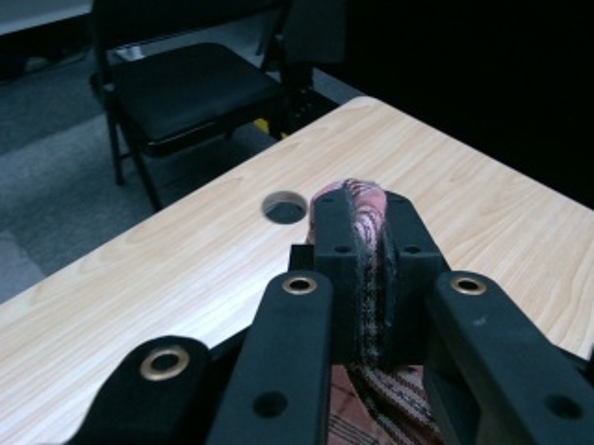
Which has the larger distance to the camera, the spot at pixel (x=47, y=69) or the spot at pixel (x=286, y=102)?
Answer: the spot at pixel (x=47, y=69)
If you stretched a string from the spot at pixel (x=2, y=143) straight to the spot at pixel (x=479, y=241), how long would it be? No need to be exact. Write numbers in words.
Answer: one hundred seventy-two centimetres
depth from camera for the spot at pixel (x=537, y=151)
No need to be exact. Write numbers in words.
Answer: ninety-eight centimetres
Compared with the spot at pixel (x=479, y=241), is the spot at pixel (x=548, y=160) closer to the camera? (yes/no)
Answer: no
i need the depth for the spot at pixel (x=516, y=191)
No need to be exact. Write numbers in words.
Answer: forty-six centimetres
